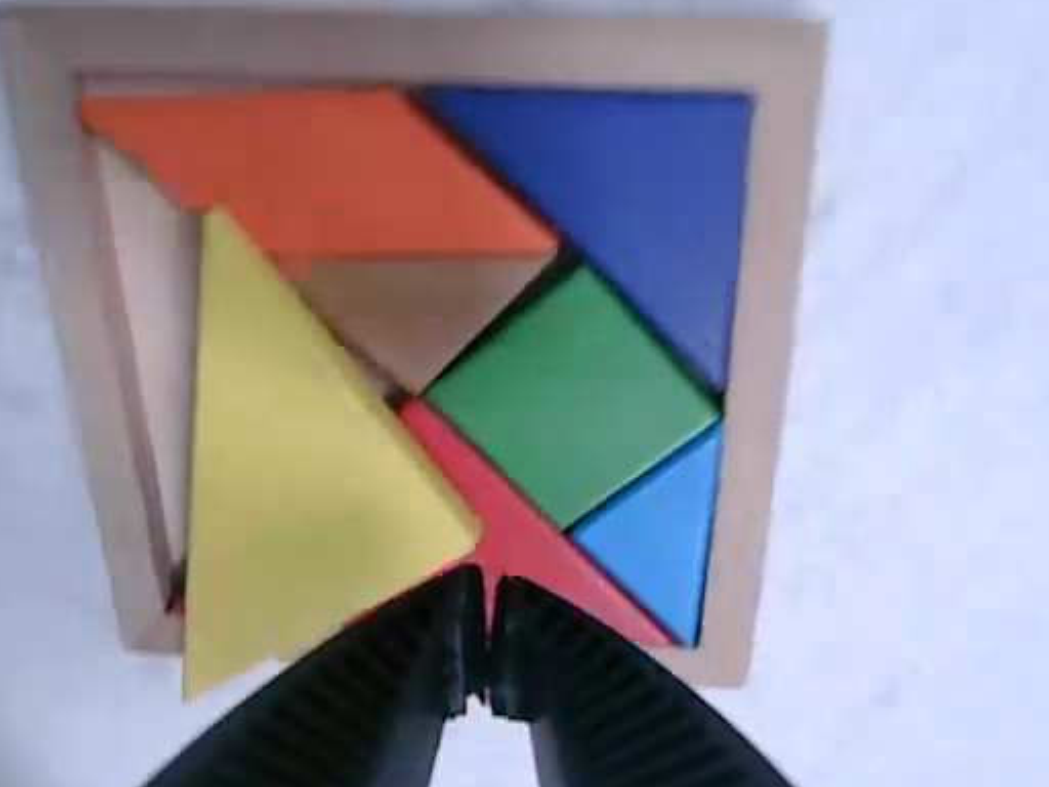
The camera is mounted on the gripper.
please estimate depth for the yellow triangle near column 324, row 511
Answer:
From where the picture was taken, the yellow triangle near column 324, row 511 is about 6.5 in away.
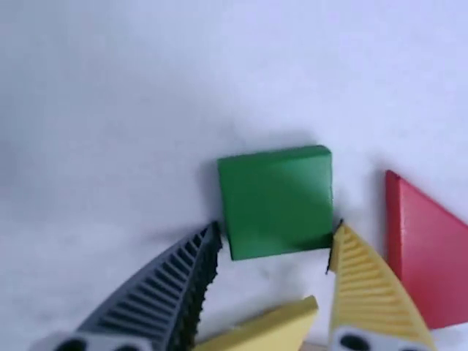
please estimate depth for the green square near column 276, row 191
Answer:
From where the picture was taken, the green square near column 276, row 191 is about 4.1 in away.
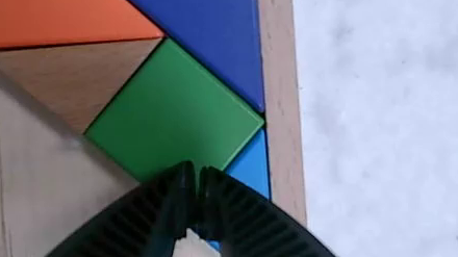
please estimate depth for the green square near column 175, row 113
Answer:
From where the picture was taken, the green square near column 175, row 113 is about 5.2 in away.
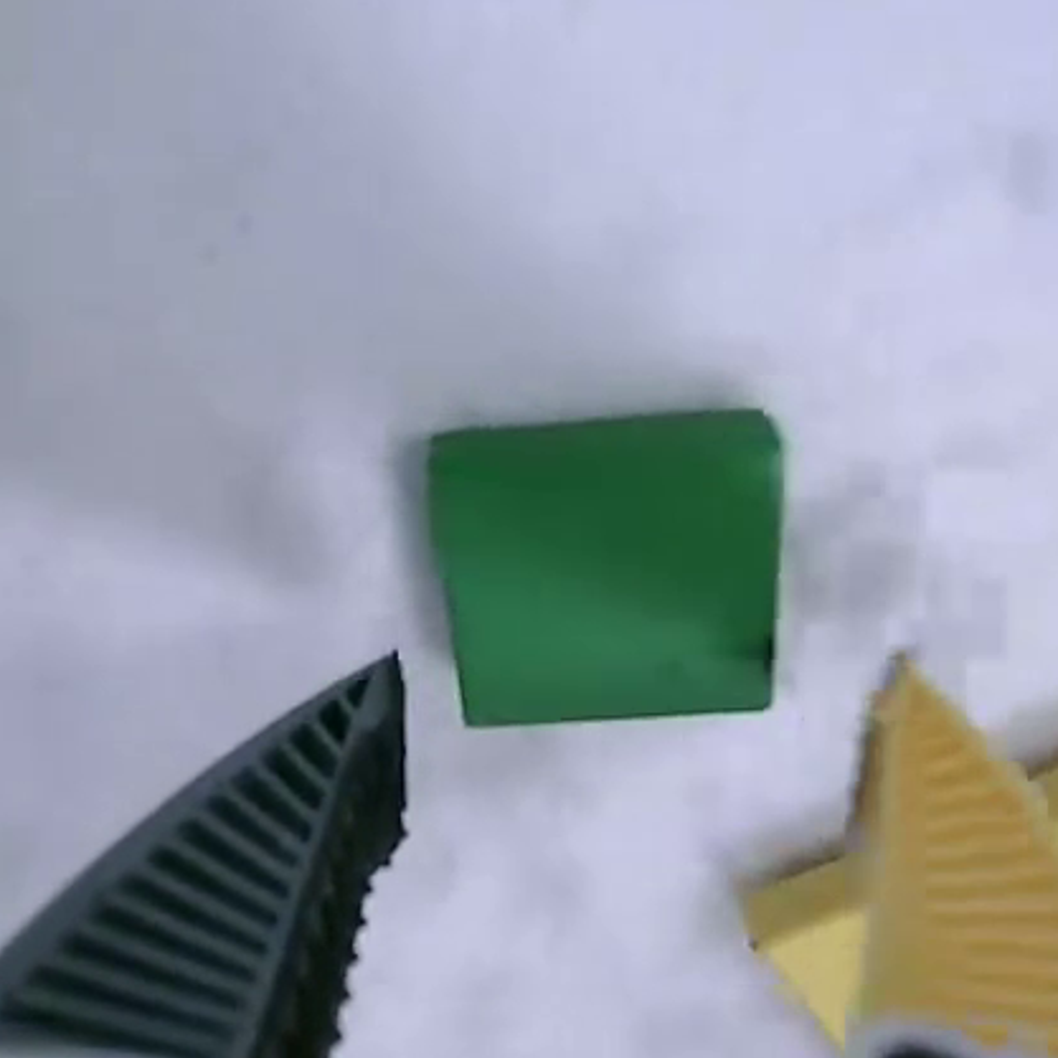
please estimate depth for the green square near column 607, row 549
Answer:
From where the picture was taken, the green square near column 607, row 549 is about 4.8 in away.
